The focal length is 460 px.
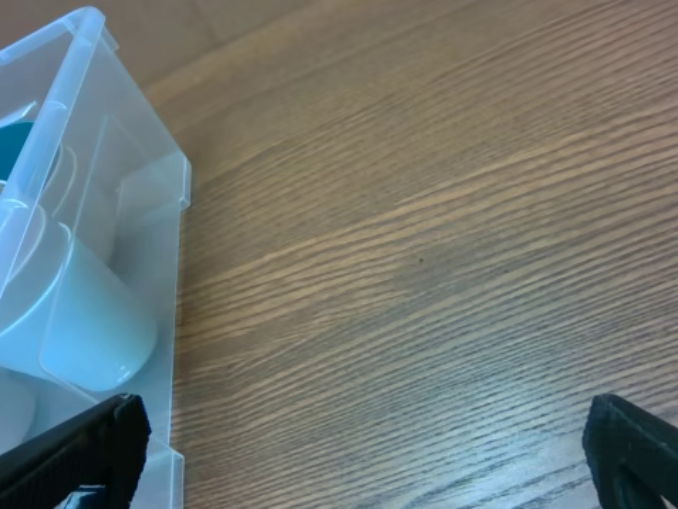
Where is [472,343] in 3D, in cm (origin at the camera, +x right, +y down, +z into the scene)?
(6.5, 4.3, 22.1)

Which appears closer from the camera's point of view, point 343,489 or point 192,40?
point 343,489

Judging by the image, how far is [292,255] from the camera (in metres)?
0.31

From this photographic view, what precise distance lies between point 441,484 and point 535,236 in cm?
13.2

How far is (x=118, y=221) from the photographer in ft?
1.02

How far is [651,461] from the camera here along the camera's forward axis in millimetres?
72

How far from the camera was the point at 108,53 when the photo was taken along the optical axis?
0.34 m

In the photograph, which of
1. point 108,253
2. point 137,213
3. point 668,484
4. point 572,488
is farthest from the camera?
point 137,213

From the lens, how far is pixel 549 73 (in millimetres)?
312

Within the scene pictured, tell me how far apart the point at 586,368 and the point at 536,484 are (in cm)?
5.3

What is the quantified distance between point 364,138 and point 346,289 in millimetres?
135

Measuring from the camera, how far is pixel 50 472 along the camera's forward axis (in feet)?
0.23

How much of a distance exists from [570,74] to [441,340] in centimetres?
20.9

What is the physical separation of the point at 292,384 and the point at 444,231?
122 millimetres

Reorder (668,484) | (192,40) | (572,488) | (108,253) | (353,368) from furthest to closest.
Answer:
1. (192,40)
2. (108,253)
3. (353,368)
4. (572,488)
5. (668,484)

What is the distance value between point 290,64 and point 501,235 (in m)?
0.32

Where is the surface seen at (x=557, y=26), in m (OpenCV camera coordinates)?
(0.166, -0.173, 0.338)

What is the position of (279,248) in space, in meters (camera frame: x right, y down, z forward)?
(-0.040, -0.004, 0.314)

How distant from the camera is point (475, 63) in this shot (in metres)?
0.35

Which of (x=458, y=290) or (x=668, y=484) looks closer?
(x=668, y=484)

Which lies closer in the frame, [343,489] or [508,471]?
[508,471]

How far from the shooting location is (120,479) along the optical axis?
9.0 cm

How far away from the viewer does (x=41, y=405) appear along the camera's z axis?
0.20m
